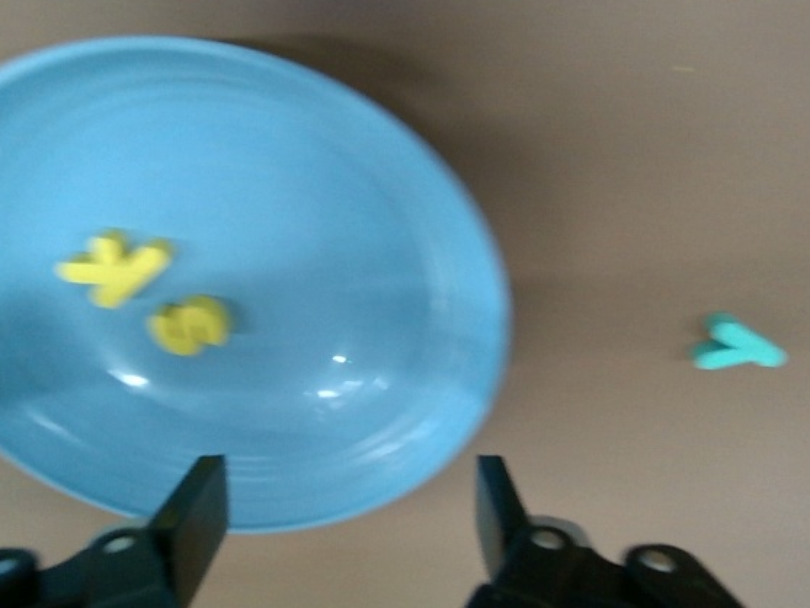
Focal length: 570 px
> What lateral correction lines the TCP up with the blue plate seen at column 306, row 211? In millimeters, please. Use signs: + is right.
-16
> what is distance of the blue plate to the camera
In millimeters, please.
185
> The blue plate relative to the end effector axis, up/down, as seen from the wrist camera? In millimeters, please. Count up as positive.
78
